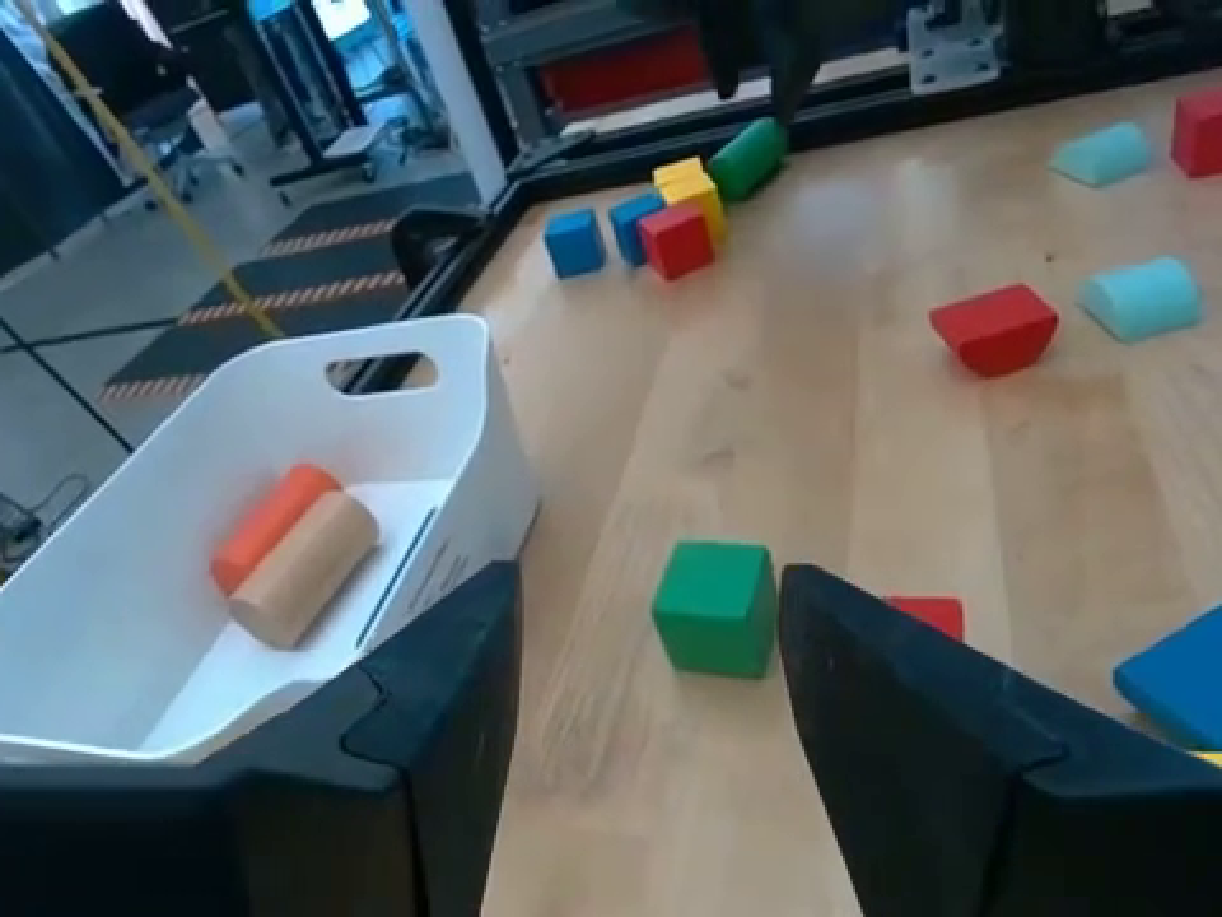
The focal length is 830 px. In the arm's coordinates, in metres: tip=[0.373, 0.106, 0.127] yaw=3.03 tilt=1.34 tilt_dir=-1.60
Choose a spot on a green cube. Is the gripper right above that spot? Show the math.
Green cube: at (716, 607)
Where the gripper would land: below the image
Gap right in the image ≈ -0.002 m
Gap up in the image ≈ 0.097 m
Image right, in the arm's axes = (cos(yaw), sin(yaw)) = (cos(3.03), sin(3.03)) = (-0.994, 0.111)
Image up, in the arm's axes = (-sin(yaw), cos(yaw)) = (-0.111, -0.994)
Move = gap right × image right + gap up × image up = -0.002 × (-0.994, 0.111) + 0.097 × (-0.111, -0.994) = (-0.009, -0.097) m
Target = tip + move = (0.373, 0.106) + (-0.009, -0.097) = (0.364, 0.009) m
Length of the move = √((-0.009)² + (-0.097)²) = 0.097 m
Lined up (within 0.02 m)? 0.097 ≥ 0.02, so no
